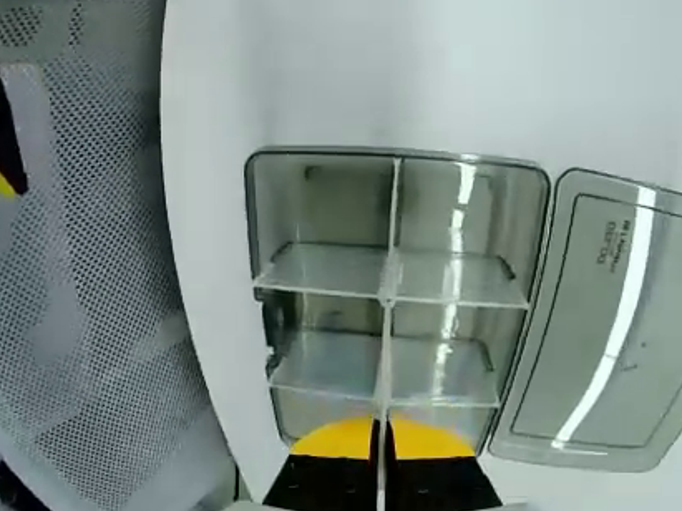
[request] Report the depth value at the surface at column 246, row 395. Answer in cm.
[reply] About 23.9 centimeters
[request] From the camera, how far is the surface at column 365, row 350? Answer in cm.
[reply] About 18.7 centimeters
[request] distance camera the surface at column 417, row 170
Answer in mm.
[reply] About 161 millimeters
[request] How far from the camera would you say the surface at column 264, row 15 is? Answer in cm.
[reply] About 14.7 centimeters
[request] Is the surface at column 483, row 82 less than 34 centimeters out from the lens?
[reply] Yes
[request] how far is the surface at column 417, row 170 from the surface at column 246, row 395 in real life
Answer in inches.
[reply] About 7.7 inches
